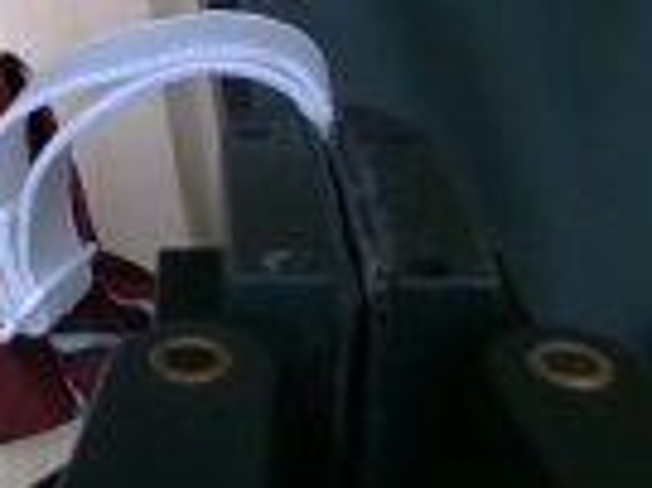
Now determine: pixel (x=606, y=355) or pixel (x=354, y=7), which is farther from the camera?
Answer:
Farther: pixel (x=354, y=7)
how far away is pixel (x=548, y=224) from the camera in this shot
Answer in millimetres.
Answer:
Pixel (x=548, y=224) sits about 310 mm away.
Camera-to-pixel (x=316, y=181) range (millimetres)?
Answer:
About 92 mm from the camera.
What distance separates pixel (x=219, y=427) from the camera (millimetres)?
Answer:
About 66 mm from the camera.
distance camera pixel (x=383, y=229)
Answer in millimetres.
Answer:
About 85 mm from the camera.
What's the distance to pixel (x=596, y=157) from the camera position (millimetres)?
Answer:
Looks like 313 mm.
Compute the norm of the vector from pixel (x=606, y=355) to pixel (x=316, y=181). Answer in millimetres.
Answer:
29 mm
